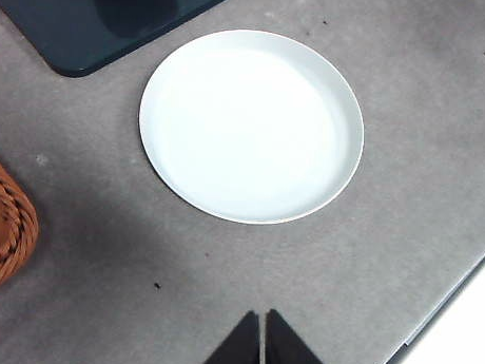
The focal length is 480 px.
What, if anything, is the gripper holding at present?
Nothing.
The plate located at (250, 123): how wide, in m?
around 0.189 meters
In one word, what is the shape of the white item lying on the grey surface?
Round
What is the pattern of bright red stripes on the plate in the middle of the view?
It is plain white, without stripes.
